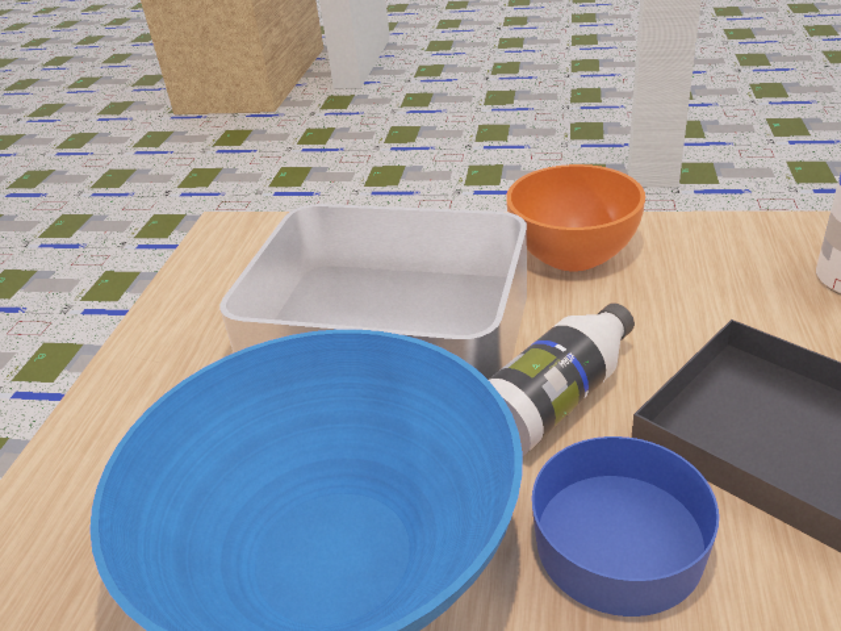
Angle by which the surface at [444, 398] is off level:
58°
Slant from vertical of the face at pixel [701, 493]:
4°
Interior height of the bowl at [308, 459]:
0.093 m
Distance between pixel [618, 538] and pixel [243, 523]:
0.254 m
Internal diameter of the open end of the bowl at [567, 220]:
0.123 m
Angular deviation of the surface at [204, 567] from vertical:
46°
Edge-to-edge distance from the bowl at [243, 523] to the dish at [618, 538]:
0.028 m
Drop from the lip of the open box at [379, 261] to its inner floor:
0.071 m
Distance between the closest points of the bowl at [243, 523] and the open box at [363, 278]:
0.026 m
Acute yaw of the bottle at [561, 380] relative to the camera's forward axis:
48°
